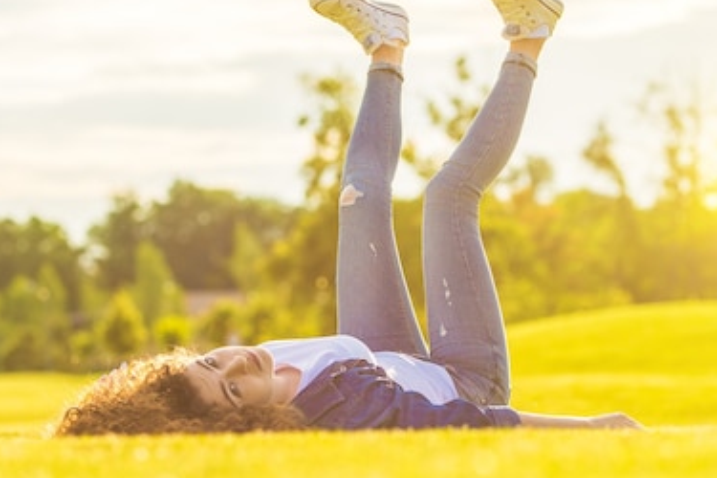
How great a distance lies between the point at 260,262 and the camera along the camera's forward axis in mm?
52226

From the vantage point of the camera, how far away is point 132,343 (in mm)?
63633

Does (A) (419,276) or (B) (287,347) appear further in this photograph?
(A) (419,276)

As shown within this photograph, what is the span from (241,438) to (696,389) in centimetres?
1354

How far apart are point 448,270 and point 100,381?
1.91 metres

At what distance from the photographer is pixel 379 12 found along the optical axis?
28.0ft

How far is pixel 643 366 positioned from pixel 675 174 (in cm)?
3244

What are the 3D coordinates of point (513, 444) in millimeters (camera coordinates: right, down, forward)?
(490, 650, 4893)

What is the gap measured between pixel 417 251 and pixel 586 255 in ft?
37.8

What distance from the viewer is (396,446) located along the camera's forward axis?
15.6 ft

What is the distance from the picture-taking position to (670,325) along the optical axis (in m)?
27.4

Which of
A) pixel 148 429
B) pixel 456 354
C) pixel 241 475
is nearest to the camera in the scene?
pixel 241 475

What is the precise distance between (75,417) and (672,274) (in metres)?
52.8

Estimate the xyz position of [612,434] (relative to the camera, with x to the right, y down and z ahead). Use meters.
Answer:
(0.91, 0.70, 5.54)

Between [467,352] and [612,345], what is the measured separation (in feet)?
63.5

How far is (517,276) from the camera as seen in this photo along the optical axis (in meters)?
52.9

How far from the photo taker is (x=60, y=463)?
14.4 feet

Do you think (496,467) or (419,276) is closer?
(496,467)

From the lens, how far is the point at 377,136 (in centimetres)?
801

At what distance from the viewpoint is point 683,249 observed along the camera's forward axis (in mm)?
56678

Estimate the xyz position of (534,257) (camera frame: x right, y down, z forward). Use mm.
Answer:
(6379, 656, 55870)

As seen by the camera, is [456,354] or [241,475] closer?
[241,475]

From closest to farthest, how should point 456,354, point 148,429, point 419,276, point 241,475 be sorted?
point 241,475 → point 148,429 → point 456,354 → point 419,276
